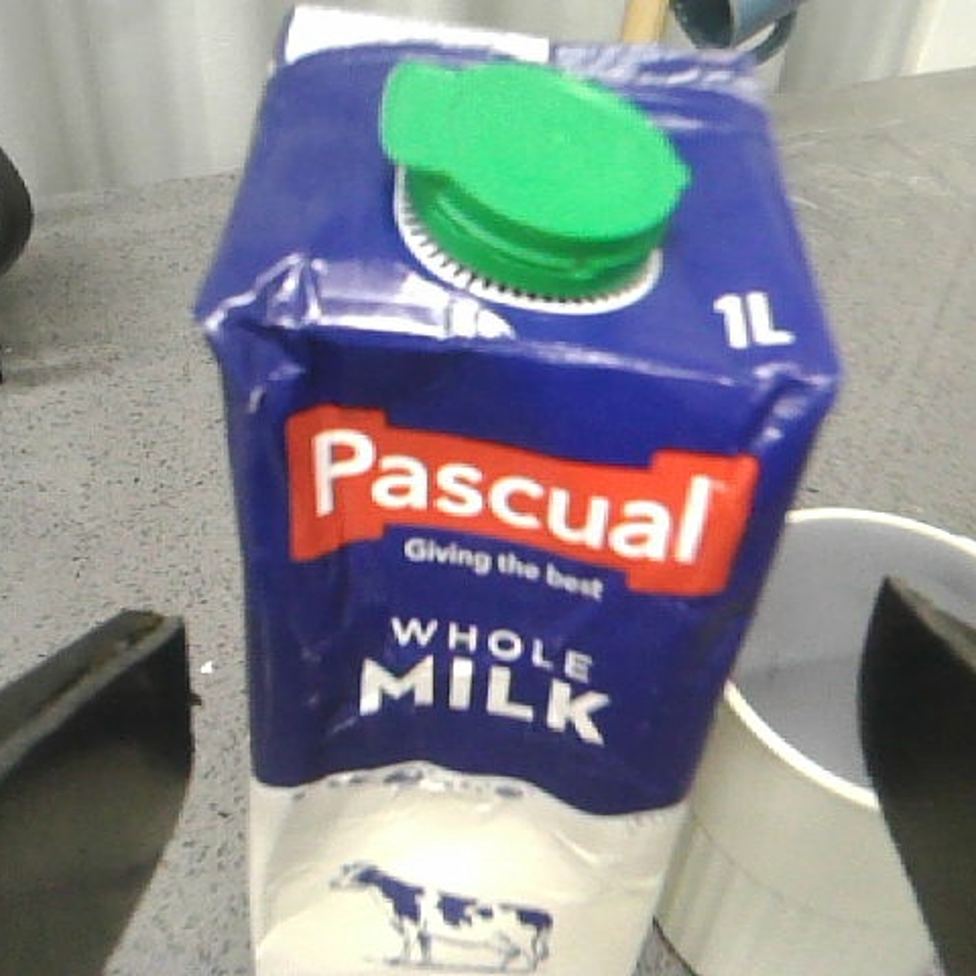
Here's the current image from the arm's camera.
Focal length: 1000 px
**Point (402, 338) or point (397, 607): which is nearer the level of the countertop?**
point (397, 607)

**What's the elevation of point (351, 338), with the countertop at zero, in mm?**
around 193 mm

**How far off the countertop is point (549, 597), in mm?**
around 162 mm

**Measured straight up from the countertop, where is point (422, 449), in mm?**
around 181 mm

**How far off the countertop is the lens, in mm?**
around 254 mm

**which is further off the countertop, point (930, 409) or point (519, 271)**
point (519, 271)

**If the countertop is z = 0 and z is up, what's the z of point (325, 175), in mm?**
around 201 mm

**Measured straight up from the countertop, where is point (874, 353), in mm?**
around 0 mm

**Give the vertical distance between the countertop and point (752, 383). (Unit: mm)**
around 193 mm

